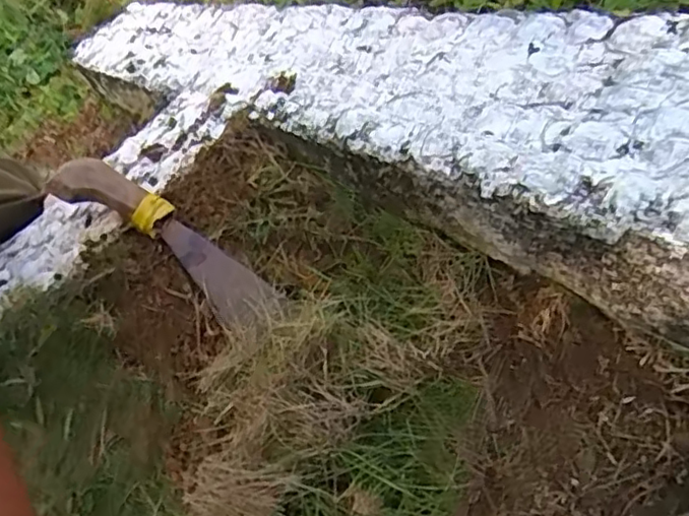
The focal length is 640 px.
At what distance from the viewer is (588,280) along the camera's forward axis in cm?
35.9

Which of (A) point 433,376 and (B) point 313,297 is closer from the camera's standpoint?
(A) point 433,376

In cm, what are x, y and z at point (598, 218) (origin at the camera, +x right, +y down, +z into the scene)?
(12.6, -1.9, 31.7)

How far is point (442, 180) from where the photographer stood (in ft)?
1.342

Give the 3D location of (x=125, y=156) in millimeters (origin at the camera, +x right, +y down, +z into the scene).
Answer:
(-233, -108, 681)

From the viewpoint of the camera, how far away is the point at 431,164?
1.358 feet

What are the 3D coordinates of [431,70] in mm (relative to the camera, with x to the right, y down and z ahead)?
(66, -143, 486)

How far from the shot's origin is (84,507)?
503 mm

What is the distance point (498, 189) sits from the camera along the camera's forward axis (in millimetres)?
367

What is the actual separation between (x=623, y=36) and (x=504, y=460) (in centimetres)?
28.3

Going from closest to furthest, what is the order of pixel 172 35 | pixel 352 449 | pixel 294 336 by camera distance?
1. pixel 352 449
2. pixel 294 336
3. pixel 172 35

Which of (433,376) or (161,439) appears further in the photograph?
(161,439)

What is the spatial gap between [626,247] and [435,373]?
7.17 inches

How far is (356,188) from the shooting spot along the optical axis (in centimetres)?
52.5

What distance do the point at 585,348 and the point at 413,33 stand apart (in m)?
0.303

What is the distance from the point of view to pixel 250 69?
67.3 cm

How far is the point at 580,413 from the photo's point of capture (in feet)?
1.334

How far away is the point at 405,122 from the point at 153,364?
292 mm

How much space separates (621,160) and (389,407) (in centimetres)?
22.0

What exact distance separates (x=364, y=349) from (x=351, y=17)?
1.177ft

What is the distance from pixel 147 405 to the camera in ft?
1.730

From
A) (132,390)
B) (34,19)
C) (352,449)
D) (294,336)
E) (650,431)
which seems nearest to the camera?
(650,431)

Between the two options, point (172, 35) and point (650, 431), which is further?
point (172, 35)
